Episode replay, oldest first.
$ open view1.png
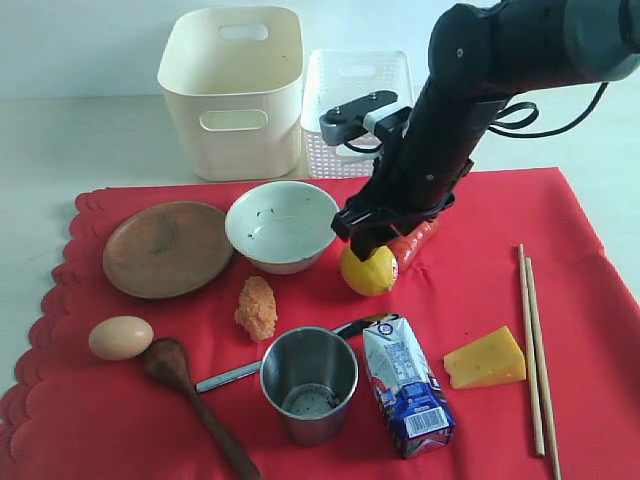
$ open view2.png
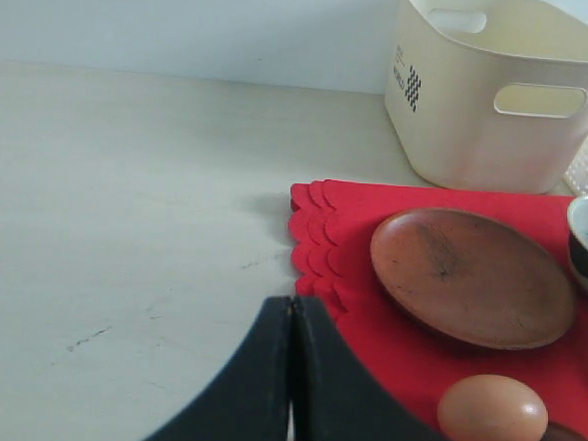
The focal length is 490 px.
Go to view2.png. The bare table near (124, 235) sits 0.39 metres from the camera.
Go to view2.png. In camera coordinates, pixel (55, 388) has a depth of 0.29 metres.
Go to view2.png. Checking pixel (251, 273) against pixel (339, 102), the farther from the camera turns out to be pixel (339, 102).
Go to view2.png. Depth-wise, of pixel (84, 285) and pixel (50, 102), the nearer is pixel (84, 285).
